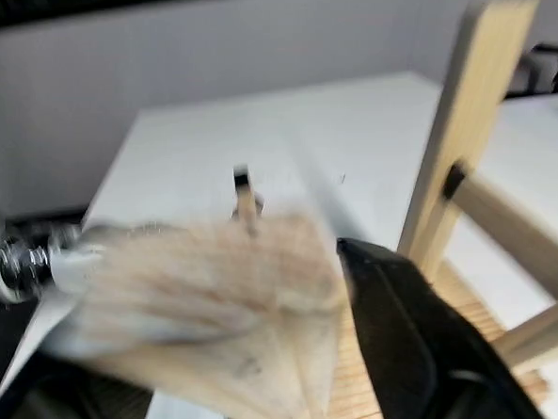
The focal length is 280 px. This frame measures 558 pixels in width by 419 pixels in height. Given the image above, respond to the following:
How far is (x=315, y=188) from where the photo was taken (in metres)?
0.46

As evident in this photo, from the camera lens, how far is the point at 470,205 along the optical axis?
0.579 feet

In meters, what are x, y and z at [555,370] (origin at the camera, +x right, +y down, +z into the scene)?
(0.228, 0.132, 0.227)

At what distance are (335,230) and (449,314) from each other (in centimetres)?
32.2

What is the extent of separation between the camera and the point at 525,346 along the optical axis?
14.9 centimetres

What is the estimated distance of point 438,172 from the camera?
0.19 metres

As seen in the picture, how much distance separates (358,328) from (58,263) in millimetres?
324

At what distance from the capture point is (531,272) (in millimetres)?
144

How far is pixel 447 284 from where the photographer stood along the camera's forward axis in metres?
0.29

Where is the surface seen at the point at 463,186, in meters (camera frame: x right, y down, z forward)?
(0.113, -0.014, 0.181)

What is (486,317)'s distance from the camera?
26.4 centimetres

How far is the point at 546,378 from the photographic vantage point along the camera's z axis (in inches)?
8.79

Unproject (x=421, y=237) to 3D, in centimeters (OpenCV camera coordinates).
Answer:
(10.3, 2.1, 20.9)

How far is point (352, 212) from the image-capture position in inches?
15.98
